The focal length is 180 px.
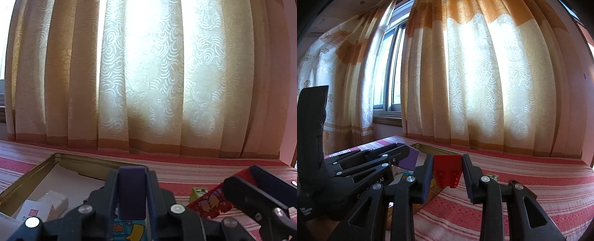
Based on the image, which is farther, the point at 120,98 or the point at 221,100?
the point at 221,100

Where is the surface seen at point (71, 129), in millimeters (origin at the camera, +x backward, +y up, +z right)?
(-472, -25, -222)

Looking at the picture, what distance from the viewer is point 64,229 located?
0.184 feet

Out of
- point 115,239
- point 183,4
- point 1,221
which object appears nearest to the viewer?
point 1,221

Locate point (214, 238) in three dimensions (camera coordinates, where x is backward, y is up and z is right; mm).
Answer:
(-63, -53, 32)

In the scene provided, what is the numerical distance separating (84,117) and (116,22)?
28.3cm

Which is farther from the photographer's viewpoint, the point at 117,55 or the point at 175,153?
the point at 175,153

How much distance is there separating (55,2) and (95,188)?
51.7cm

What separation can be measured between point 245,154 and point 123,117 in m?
0.47

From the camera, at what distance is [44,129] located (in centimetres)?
46.1

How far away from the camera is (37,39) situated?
0.39 metres

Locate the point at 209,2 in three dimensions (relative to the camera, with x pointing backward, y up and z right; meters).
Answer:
(-0.444, 0.380, 0.203)

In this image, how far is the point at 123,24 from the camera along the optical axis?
1.405ft

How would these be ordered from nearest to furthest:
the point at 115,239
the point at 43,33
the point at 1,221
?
the point at 1,221, the point at 115,239, the point at 43,33

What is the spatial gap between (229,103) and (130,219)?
0.56 metres

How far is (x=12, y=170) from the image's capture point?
28.6cm

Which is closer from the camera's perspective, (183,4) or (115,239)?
(115,239)

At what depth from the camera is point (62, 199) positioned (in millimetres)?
211

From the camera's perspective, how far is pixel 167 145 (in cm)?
53.0

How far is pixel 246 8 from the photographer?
0.46 meters

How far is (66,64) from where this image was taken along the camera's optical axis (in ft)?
1.42

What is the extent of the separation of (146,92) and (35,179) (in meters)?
0.37

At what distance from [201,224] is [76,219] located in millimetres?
56
